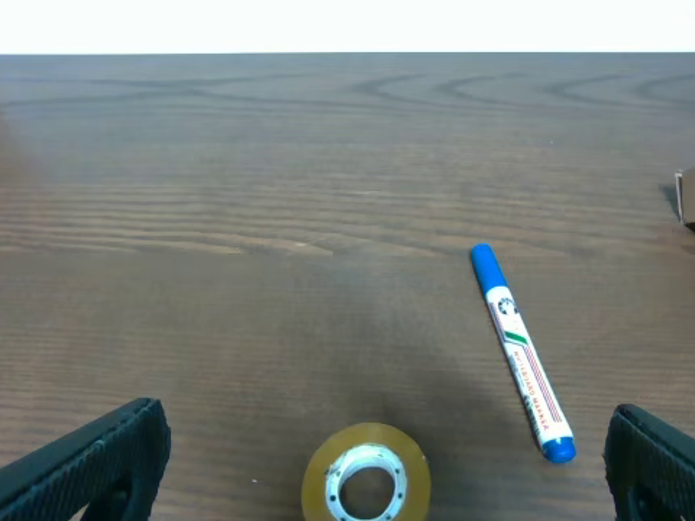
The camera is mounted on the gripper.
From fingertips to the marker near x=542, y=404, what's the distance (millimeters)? 162 millimeters
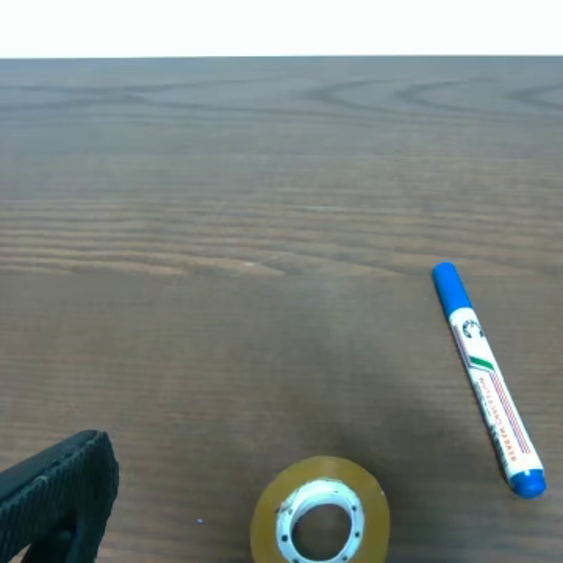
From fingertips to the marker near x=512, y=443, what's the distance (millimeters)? 159 millimeters
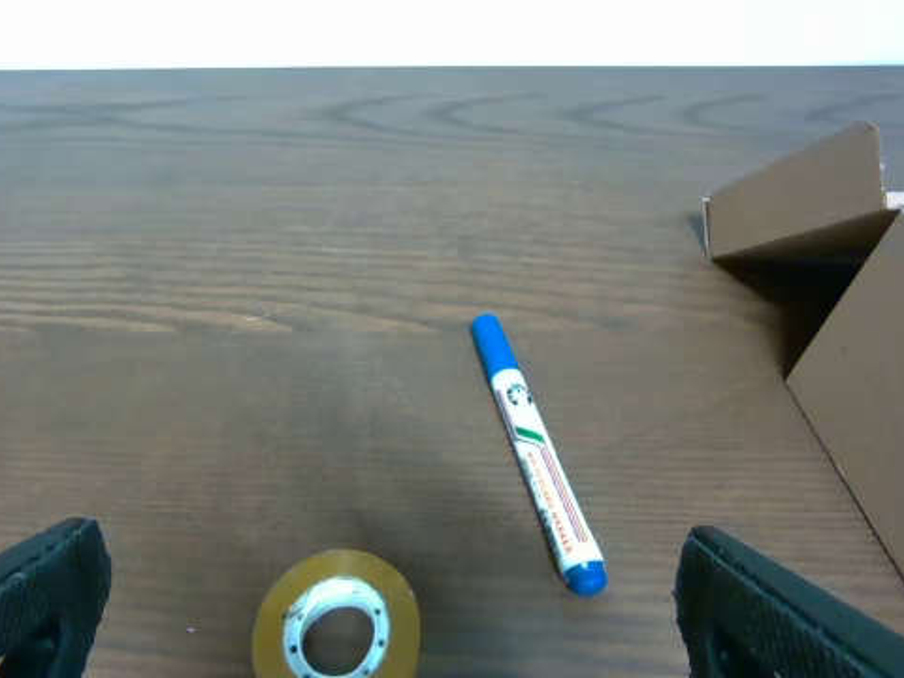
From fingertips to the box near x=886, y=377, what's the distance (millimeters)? 241 millimeters
